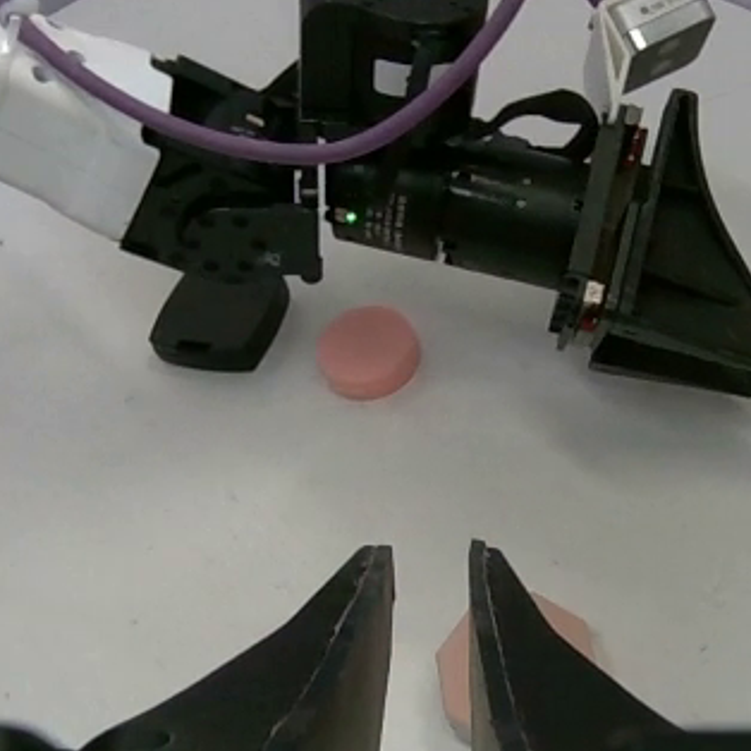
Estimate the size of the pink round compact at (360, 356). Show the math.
True size ~ 5.3 cm
Edge pixels: (326, 374), (414, 330)
Size in the image = sqrt((414 - 326)**2 + (374 - 330)**2) = 98 px
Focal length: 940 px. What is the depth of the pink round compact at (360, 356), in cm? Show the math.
Depth = focal length * true size / size in the image = 940 * 5.3 / 98 = 50.8 cm
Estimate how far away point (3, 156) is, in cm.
35.4
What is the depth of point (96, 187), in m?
0.367
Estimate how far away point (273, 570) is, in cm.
45.5
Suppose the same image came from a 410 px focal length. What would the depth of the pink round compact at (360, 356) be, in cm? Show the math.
Depth = focal length * true size / size in the image = 410 * 5.3 / 98 = 22.2 cm
